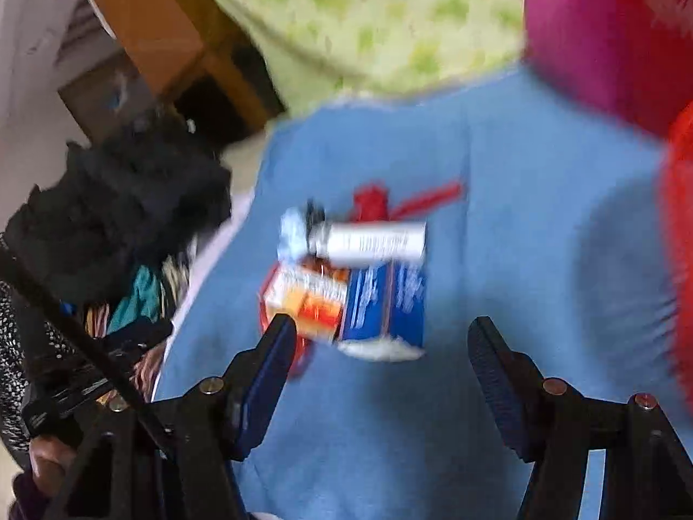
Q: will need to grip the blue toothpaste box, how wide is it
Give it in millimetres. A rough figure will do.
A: roughly 69 mm
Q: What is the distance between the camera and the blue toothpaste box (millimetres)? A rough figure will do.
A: roughly 263 mm
